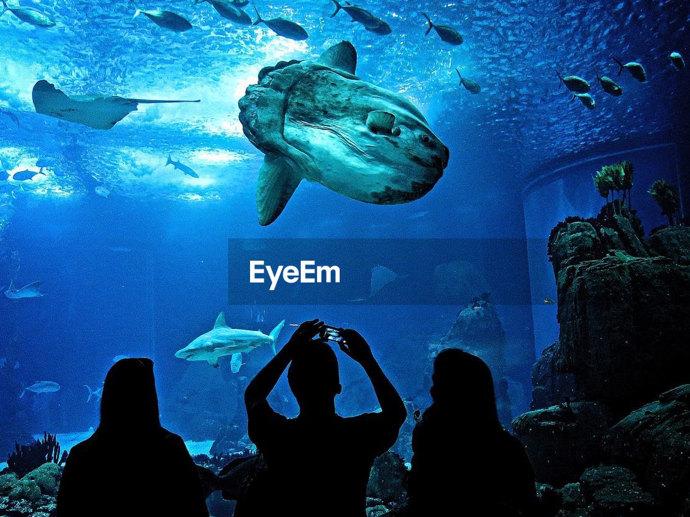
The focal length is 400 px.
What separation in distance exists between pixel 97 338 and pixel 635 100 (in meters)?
47.3

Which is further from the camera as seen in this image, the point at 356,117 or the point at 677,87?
the point at 677,87

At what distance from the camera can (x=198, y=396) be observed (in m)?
24.1

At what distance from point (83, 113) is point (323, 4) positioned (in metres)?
6.78

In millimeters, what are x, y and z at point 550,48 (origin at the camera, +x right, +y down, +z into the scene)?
(6304, -6411, 12278)

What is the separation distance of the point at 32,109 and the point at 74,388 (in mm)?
25280

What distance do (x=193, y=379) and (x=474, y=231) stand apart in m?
19.7

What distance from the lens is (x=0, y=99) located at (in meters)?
15.5

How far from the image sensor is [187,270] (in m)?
39.2

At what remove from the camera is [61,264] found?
41.9m

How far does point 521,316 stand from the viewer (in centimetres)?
2226

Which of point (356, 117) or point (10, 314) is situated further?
point (10, 314)

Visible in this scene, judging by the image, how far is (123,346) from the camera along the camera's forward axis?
44011mm

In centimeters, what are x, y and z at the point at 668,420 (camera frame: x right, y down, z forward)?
(362, 182, 433)

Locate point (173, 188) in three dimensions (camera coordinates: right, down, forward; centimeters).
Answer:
(-1157, -465, 2694)

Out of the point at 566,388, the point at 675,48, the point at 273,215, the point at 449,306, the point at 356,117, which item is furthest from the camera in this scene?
the point at 449,306

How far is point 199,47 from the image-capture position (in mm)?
12904

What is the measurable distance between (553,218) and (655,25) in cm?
1020

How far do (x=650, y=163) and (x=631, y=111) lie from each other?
11.5ft

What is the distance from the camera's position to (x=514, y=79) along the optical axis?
13782 mm

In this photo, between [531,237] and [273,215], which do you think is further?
[531,237]

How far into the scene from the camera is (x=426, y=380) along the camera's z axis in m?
18.3

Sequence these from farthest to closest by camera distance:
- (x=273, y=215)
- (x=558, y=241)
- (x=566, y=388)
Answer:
(x=566, y=388) → (x=558, y=241) → (x=273, y=215)
